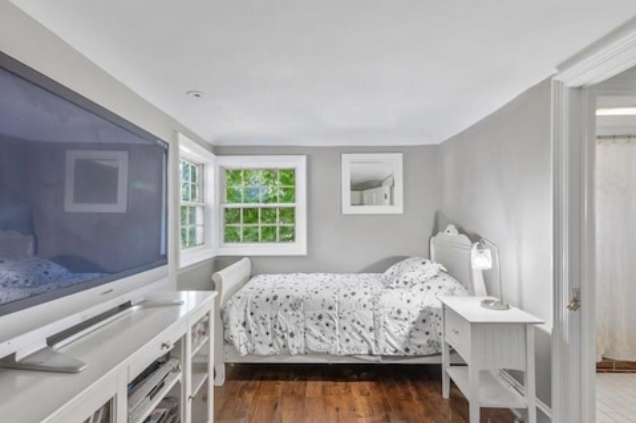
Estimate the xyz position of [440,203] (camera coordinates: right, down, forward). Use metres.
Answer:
(1.43, -0.09, 4.48)

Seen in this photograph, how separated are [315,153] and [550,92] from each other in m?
2.69

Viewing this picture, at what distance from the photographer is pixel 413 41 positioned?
6.06 ft

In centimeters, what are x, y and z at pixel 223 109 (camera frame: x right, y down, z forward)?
(-75, -80, 298)

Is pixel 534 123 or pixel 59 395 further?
pixel 534 123

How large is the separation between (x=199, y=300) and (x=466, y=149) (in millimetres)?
2881

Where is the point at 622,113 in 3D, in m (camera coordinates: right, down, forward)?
(2.52, -0.81, 3.23)

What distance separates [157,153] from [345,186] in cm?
279

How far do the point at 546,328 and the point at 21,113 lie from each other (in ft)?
9.07

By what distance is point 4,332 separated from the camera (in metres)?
1.01

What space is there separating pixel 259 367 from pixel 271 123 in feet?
7.39

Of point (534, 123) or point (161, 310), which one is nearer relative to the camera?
point (161, 310)

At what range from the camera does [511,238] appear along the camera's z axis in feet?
9.03

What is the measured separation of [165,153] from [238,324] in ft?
5.14

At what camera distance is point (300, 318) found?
10.1ft

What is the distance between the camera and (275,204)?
460 cm

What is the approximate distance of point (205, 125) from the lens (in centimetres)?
350

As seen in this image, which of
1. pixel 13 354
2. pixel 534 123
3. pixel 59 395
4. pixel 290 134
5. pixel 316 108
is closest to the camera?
pixel 59 395

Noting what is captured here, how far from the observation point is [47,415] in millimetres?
828

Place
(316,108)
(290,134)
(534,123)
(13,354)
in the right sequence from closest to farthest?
1. (13,354)
2. (534,123)
3. (316,108)
4. (290,134)

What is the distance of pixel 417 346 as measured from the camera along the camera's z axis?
300cm

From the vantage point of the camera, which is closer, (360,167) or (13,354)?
(13,354)

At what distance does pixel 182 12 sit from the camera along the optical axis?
1550 mm
